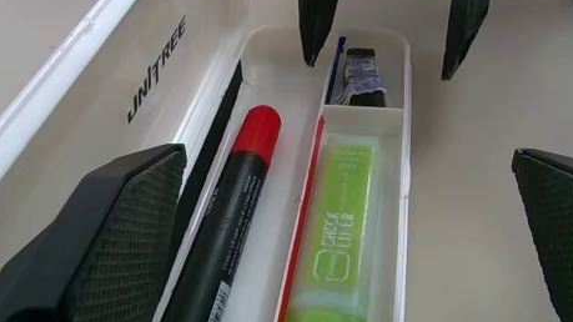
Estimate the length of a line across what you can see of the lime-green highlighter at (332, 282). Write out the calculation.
Real size ≈ 2.2 cm
Edges: (296, 278), (368, 286)
Apparent size = √((368 − 296)² + (286 − 278)²) = 72 px
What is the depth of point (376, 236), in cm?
17.5
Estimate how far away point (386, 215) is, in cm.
18.0
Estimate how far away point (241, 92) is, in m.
0.231
